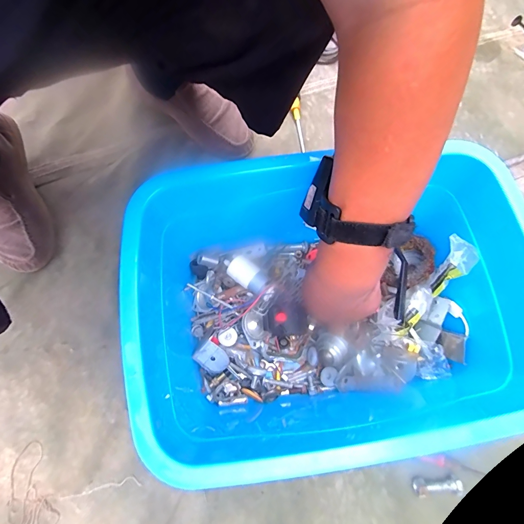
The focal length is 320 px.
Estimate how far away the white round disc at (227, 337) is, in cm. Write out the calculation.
Edge pixels: (217, 337), (238, 337)
Physical size ≈ 2.9 cm
Apparent size = 238 − 217 = 21 px
Distance from the camera = focal length × physical size ÷ apparent size = 320 × 2.9 ÷ 21 = 44.2 cm
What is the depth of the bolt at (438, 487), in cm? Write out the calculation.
Edge pixels: (412, 487), (463, 486)
Physical size ≈ 6.9 cm
Apparent size = √((463 − 412)² + (487 − 486)²) = 51 px
Distance from the camera = focal length × physical size ÷ apparent size = 320 × 6.9 ÷ 51 = 43.3 cm
